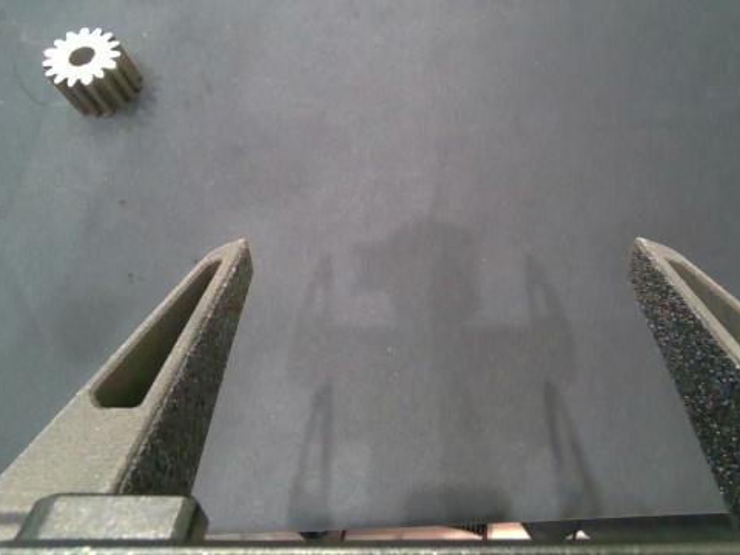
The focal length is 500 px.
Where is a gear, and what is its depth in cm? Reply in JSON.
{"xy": [94, 74], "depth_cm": 27.0}
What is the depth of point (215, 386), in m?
0.102
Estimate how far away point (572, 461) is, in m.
0.213
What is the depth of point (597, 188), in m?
0.263
